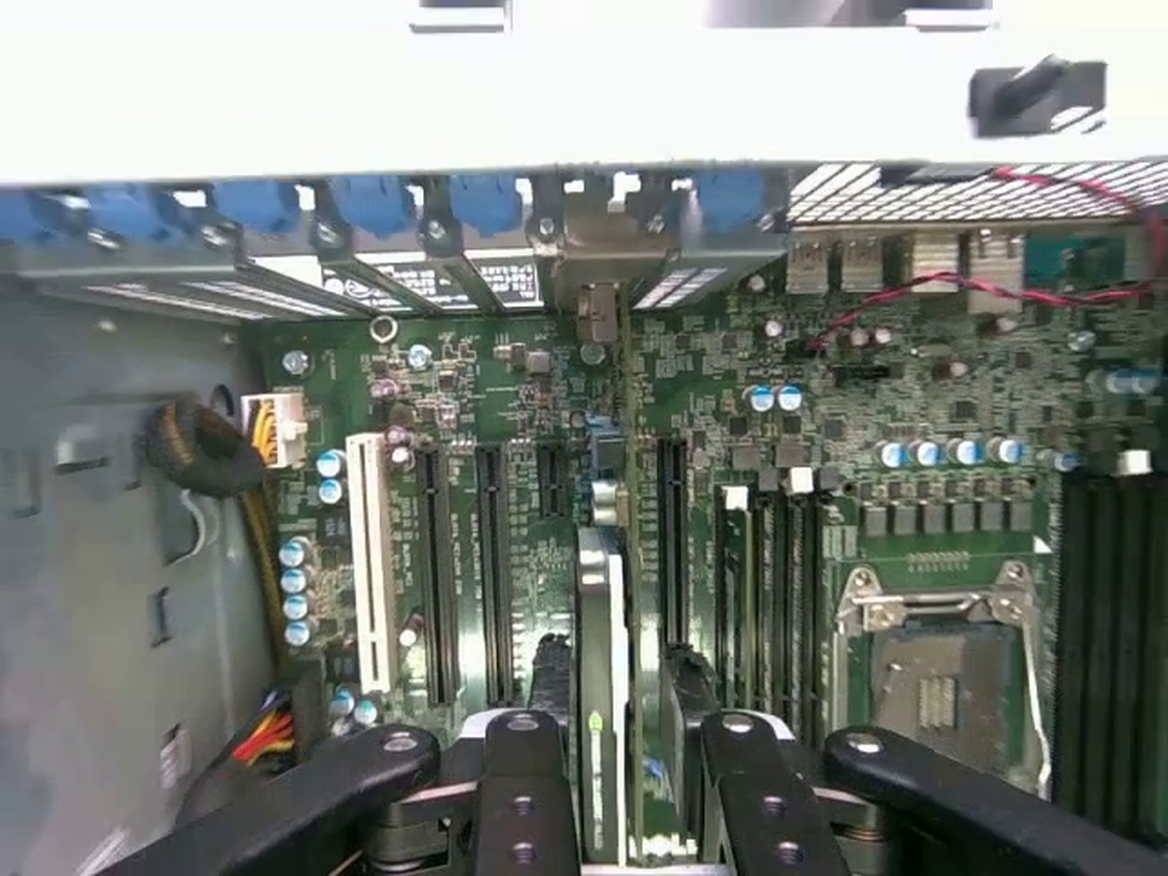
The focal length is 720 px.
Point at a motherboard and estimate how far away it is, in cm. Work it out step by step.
Location: (825, 479)
Opposite edges: (288, 618), (1062, 504)
Size in pixels = √((1062 − 288)² + (618 − 504)²) = 782 px
True size ≈ 27.3 cm
Distance from the camera = focal length × true size / size in pixels = 720 × 27.3 / 782 = 25.1 cm
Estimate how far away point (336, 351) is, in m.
0.24
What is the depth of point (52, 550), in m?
0.15
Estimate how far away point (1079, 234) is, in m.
0.23
